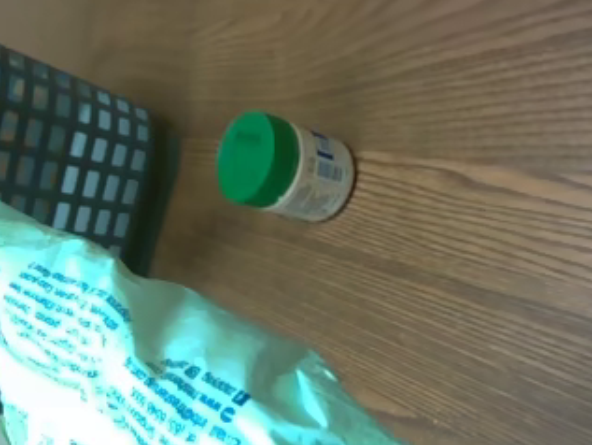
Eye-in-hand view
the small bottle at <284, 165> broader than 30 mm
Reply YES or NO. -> YES
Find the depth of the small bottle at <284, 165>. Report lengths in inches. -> about 16.0 in
